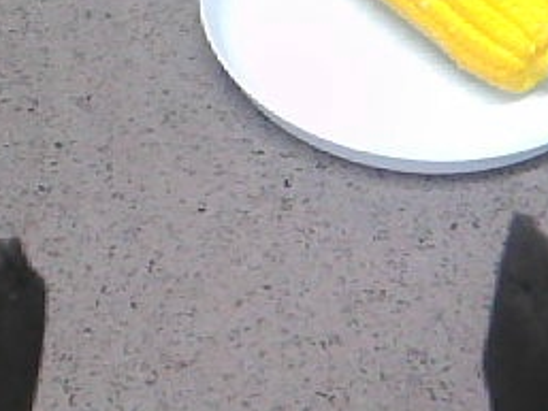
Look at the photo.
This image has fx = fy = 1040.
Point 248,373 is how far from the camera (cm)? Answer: 34.1 centimetres
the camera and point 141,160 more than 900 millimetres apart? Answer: Nope
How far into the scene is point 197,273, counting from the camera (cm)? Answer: 36.3 centimetres
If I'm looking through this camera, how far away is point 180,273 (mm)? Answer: 363 millimetres
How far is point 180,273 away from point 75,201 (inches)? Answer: 2.0 inches
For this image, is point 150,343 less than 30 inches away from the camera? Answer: Yep
